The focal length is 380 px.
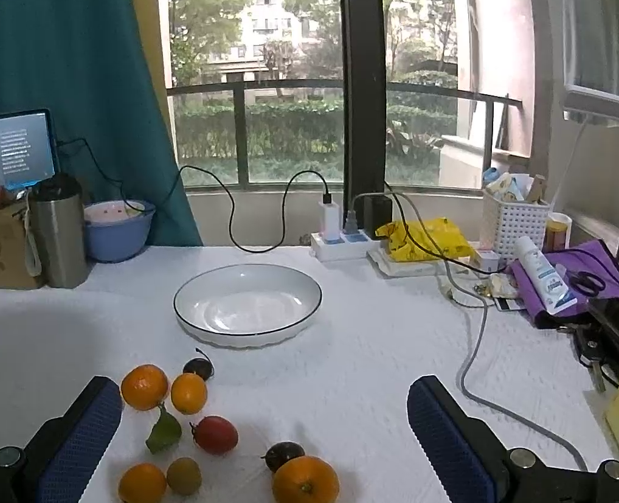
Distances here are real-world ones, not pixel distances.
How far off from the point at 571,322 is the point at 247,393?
1.314ft

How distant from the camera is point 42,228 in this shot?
423 mm

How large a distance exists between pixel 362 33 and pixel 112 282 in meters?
0.61

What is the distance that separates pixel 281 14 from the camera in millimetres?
670

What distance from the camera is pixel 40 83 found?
54.5 cm

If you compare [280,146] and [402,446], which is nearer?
[402,446]

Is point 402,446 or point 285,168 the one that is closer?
point 402,446

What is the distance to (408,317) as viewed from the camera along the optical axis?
0.43 metres

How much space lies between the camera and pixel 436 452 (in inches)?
3.44

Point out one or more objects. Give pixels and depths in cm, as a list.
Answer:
- blue bowl (118, 229): 53.1 cm
- power strip (345, 244): 59.1 cm
- green leaf (164, 432): 24.9 cm
- steel tumbler (59, 234): 43.8 cm
- white basket (514, 222): 51.5 cm
- empty white plate (248, 305): 44.9 cm

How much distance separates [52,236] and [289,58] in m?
0.57

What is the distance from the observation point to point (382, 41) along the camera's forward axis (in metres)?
0.61

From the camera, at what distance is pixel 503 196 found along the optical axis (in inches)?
20.75

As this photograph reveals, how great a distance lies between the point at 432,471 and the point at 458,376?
0.12m

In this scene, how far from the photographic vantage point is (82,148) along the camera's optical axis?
608mm

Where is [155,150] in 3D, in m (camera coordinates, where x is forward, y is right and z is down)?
(0.548, -0.241, -0.165)

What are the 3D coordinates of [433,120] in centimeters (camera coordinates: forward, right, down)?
(81.1, 29.7, -30.8)

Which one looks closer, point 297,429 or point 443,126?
point 297,429
